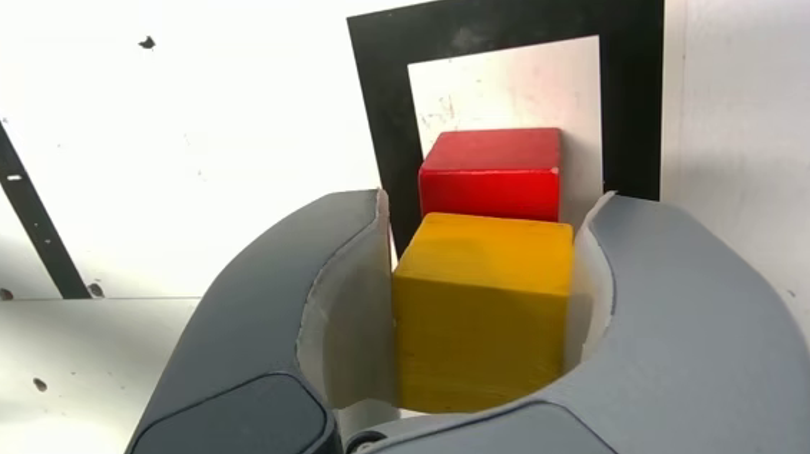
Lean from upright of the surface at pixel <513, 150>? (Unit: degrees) 0°
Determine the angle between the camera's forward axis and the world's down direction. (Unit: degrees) 30°
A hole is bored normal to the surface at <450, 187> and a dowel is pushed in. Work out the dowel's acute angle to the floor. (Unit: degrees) 81°
